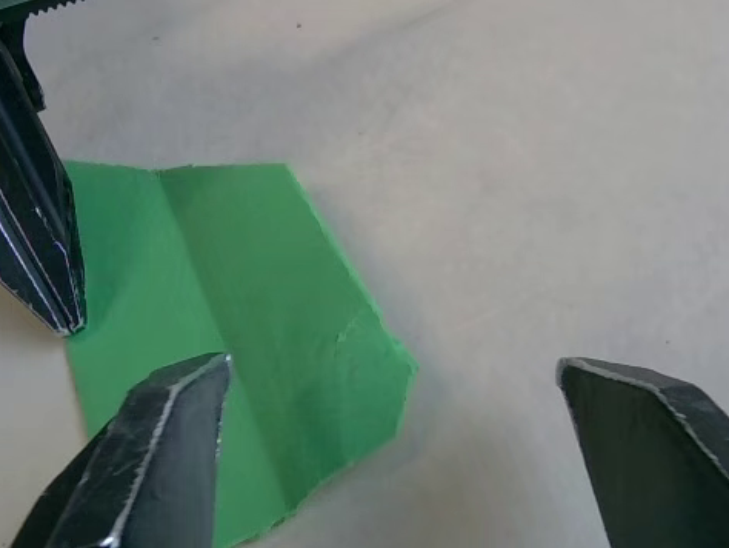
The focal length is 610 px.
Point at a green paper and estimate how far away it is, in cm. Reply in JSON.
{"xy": [209, 257], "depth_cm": 15.1}
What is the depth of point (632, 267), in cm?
13.3
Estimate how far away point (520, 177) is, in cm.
15.0
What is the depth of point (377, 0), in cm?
19.6
